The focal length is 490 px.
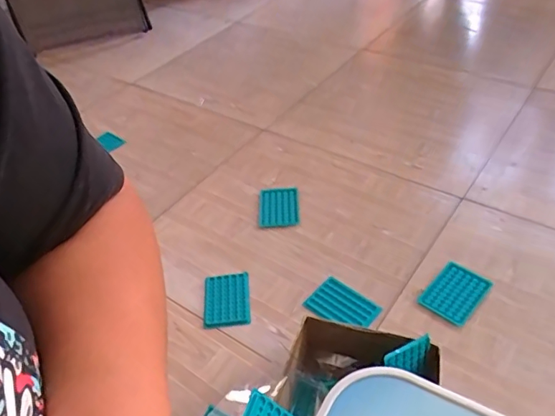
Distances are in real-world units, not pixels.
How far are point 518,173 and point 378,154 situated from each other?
0.38m

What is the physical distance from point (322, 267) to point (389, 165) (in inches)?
16.29

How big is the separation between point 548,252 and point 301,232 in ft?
1.73

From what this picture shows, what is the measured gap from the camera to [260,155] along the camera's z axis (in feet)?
4.40

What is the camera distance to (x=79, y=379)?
0.773 ft

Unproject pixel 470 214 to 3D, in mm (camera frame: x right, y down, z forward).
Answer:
(475, 15, 1194)

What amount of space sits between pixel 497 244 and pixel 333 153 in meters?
0.49

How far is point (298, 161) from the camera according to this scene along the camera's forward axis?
1335 millimetres

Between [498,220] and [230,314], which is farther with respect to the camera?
[498,220]

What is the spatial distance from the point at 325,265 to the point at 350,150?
422 mm

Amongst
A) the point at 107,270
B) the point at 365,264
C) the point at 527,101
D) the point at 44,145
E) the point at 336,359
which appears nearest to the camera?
the point at 44,145

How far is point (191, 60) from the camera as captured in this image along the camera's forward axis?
1.90 metres

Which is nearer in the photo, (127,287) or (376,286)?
(127,287)

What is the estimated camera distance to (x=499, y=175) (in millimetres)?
1353

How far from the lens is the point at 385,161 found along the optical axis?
1.34m

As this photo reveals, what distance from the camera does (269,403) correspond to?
695 mm

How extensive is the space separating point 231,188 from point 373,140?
460 millimetres

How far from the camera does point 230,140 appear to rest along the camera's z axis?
1380 mm

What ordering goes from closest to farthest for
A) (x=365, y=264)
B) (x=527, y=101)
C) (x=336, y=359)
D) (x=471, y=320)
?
(x=336, y=359) < (x=471, y=320) < (x=365, y=264) < (x=527, y=101)

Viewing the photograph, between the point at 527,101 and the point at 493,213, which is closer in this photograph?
the point at 493,213

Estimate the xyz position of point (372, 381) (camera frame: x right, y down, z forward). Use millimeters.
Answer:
(60, 109, 304)

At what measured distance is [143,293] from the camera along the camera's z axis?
0.29m

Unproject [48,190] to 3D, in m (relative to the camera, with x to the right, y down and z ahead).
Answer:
(-0.121, -0.009, 0.256)
